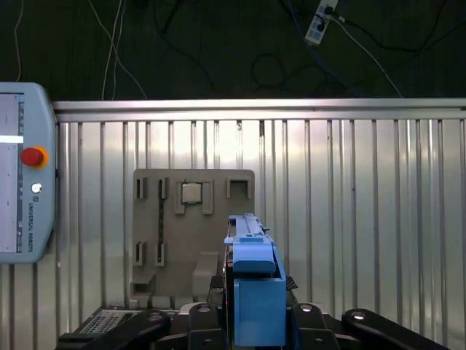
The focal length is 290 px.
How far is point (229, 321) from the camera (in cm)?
12.2
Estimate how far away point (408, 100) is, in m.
0.510
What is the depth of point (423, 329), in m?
0.509
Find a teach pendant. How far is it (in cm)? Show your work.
Position in the image: (22, 176)
Opposite edges: (28, 82), (28, 262)
Size in the image = 262 - 82 = 180 px
Actual size ≈ 29.4 cm
Distance = focal length × actual size / size in the image = 290 × 29.4 / 180 = 47.4 cm
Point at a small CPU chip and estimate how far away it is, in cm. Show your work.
Position in the image: (191, 192)
Opposite edges: (181, 193), (201, 193)
Size in the image = 201 - 181 = 20 px
Actual size ≈ 3.3 cm
Distance = focal length × actual size / size in the image = 290 × 3.3 / 20 = 47.9 cm
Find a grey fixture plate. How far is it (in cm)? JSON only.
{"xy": [193, 233], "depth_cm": 49.4}
